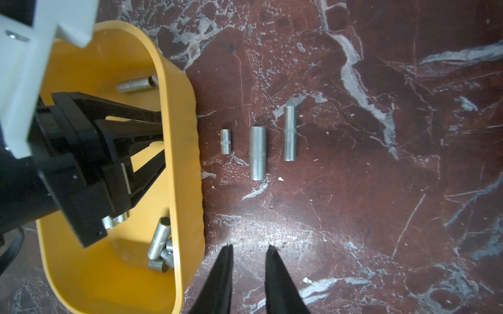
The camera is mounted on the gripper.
Suppose the image is rotated 180 degrees. Which of the slim socket at (163, 230) or the short socket at (224, 132) would end up nearer the bottom edge?
the short socket
If the photo is rotated 180 degrees, on which side of the slim socket at (163, 230) does the long socket at (257, 131) appear, right or left?
left
Turning the picture a quarter turn counterclockwise, is the long socket at (257, 131) then above or below the slim socket at (163, 230)?
above
Which is safer from a crop that removes the top part of the photo, the long socket at (257, 131) or the slim socket at (163, 230)?
the slim socket
